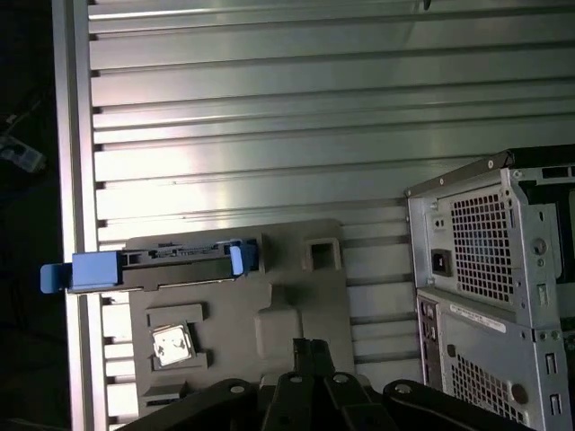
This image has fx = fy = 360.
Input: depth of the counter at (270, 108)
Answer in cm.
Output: 37.2 cm
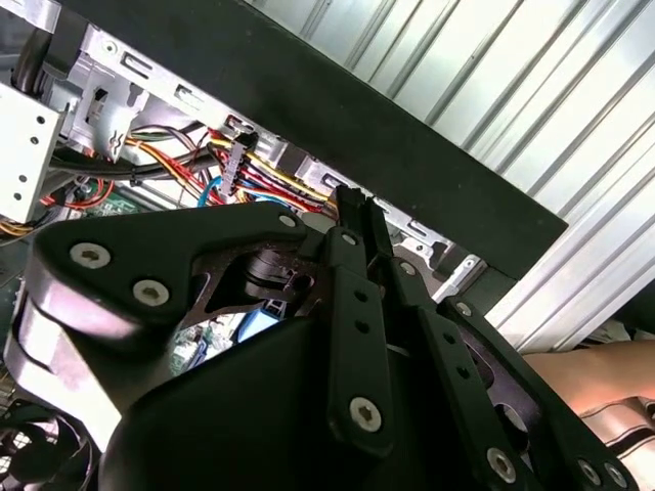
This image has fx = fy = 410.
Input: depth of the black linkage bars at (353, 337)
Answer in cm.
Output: 7.9 cm
